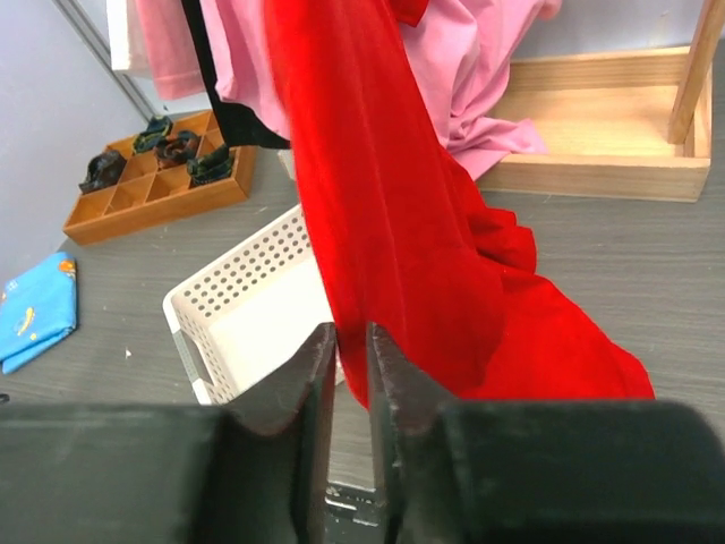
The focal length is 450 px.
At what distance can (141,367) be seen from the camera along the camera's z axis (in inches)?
23.60

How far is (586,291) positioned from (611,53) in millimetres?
382

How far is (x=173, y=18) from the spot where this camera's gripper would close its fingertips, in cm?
38.8

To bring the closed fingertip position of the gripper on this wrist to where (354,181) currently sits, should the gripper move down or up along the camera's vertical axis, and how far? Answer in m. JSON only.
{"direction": "up", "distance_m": 0.053}

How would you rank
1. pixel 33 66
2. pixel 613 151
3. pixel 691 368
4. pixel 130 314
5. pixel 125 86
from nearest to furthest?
pixel 691 368, pixel 613 151, pixel 130 314, pixel 33 66, pixel 125 86

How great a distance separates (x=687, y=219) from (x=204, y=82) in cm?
53.3

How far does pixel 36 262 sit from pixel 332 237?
0.93m

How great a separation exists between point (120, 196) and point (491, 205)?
2.144 feet

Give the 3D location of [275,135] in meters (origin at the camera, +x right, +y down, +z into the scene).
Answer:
(-0.083, -0.146, 0.458)

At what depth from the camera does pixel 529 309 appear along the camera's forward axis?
1.491ft

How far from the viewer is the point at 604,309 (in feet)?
1.50

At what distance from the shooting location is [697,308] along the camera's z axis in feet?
1.41

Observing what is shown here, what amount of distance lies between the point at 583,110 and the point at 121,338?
0.75 meters

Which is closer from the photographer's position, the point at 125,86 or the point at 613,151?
the point at 613,151

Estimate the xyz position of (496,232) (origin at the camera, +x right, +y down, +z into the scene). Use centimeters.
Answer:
(16.0, -5.0, 50.8)

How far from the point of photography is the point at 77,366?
25.07 inches

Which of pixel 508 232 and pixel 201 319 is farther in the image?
pixel 201 319

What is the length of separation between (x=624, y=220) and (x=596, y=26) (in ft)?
1.29

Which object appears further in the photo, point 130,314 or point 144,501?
point 130,314

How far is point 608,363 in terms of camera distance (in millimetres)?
401

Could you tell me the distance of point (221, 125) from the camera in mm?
459

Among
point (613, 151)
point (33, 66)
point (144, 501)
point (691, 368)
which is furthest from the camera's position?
point (33, 66)

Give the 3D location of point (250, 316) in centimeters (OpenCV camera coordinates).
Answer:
(-14.0, 5.3, 59.1)

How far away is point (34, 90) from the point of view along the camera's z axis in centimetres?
85.0

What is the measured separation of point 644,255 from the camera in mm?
479

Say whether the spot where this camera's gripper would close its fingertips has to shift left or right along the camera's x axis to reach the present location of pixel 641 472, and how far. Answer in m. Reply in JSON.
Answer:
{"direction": "right", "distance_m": 0.022}

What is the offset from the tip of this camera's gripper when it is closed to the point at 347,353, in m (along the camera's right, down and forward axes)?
(-0.001, 0.009, 0.009)
